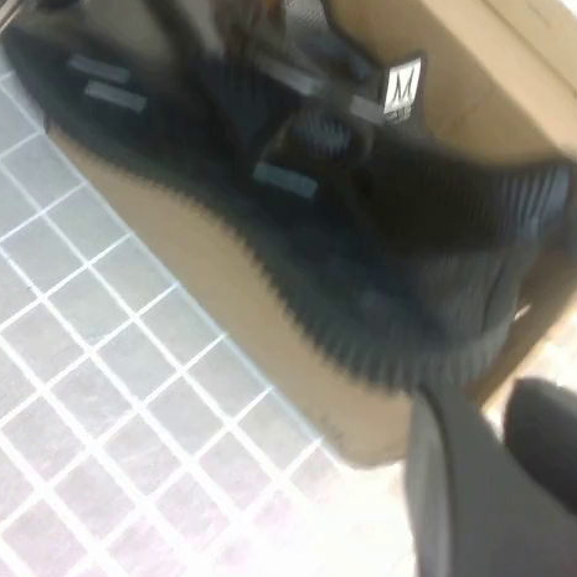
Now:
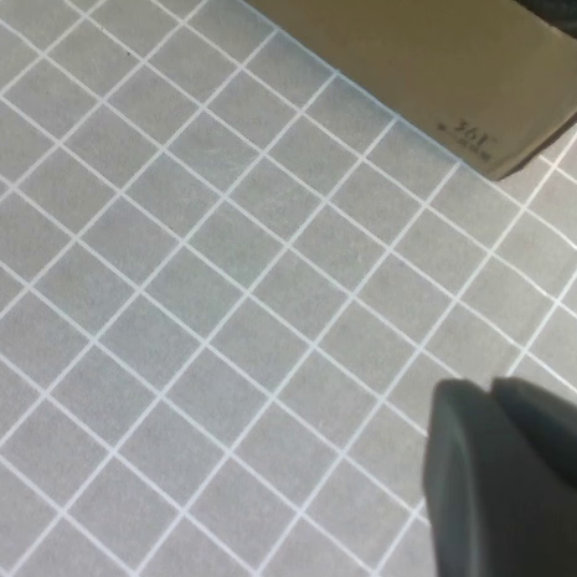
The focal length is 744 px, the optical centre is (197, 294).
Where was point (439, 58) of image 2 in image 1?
[305, 367]
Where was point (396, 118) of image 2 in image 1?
[268, 390]
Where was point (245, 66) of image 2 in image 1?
[138, 316]
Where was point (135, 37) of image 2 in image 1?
[40, 272]
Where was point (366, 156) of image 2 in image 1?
[236, 423]
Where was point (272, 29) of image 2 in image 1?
[171, 282]
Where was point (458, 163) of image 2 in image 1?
[317, 443]
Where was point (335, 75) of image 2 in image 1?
[220, 338]
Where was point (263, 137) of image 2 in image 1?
[141, 391]
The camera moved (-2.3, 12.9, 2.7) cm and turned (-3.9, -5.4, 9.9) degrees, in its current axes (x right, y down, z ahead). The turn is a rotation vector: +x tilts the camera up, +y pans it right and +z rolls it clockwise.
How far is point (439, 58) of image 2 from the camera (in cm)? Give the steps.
Same point in image 1: (305, 367)
Lens distortion: small
With the camera's turn undone = (305, 367) rotated by (3.9, 5.4, -9.9) degrees = (384, 291)
Parallax in y = 291 - 58 = 233 px
Pixels from centre = 291 - 294 = -3 px
Depth = (focal length * move down - pixels from centre * move ahead) / parallax = (744 * 12.9 - (-3) * 2.7) / 233 = (9597.6 - (-8.1)) / 233 = 9605.7 / 233 = 41.2 cm
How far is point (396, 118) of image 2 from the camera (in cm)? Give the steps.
Same point in image 1: (268, 390)
Lens distortion: small
With the camera's turn undone = (268, 390) rotated by (3.9, 5.4, -9.9) degrees = (350, 320)
Parallax in y = 320 - 118 = 202 px
Pixels from centre = 320 - 294 = 26 px
Depth = (focal length * move down - pixels from centre * move ahead) / parallax = (744 * 12.9 - 26 * 2.7) / 202 = (9597.6 - 70.2) / 202 = 9527.4 / 202 = 47.2 cm
